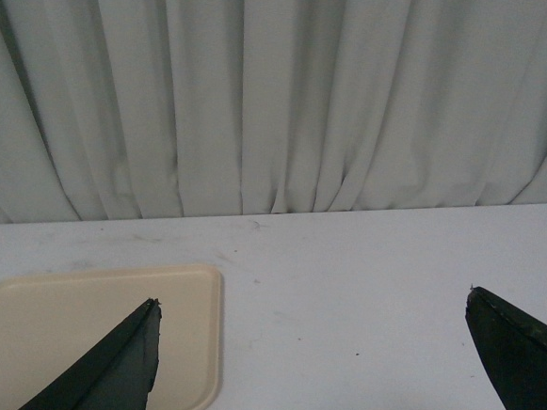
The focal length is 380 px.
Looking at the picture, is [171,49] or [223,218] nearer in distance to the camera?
[171,49]

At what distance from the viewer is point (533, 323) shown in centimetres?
7.8

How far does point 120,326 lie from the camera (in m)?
0.082

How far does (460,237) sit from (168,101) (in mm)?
480

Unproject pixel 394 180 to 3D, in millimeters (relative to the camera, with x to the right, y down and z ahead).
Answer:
(196, -40, 615)

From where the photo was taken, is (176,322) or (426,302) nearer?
(176,322)

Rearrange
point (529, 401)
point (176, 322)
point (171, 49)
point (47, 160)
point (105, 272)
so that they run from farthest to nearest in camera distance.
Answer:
point (47, 160) → point (105, 272) → point (171, 49) → point (176, 322) → point (529, 401)

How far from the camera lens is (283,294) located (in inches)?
18.69

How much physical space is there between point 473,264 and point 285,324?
288 mm

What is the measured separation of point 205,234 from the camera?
59.3 cm

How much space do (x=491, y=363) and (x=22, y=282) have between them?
564 mm

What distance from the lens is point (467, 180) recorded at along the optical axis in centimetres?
62.6

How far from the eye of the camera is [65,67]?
0.464 m

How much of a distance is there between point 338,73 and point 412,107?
12.8 cm

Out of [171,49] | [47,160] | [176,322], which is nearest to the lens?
[176,322]

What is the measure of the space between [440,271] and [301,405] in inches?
11.08

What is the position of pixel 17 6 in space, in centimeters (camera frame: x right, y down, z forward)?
(-30.3, -23.6, 44.3)

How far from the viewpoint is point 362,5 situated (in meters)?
0.454

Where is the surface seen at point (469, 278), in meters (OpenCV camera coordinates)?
(0.262, 0.099, 0.500)

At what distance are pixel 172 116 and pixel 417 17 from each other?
344mm

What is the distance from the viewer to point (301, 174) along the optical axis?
1.962ft

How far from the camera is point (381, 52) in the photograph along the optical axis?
48.7 centimetres

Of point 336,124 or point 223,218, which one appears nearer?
point 336,124
